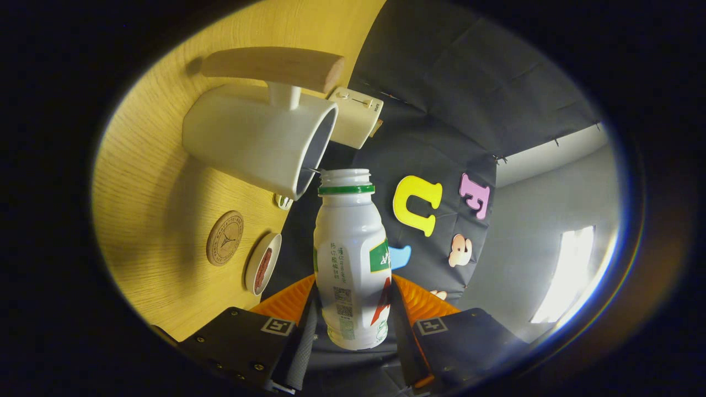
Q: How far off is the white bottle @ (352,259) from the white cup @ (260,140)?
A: 9.6 centimetres
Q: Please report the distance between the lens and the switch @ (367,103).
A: 44.5 centimetres
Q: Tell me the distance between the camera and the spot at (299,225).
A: 75.3 centimetres
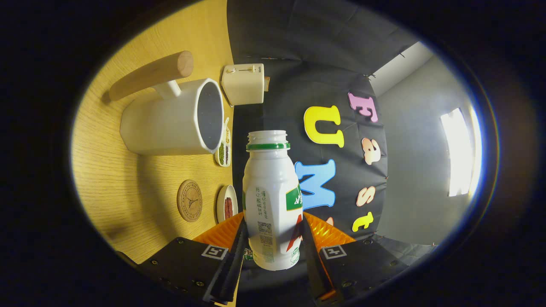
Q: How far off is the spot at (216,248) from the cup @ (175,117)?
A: 10.8 centimetres
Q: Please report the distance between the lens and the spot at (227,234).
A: 9.2 centimetres
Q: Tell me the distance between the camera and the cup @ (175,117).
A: 8.0 centimetres
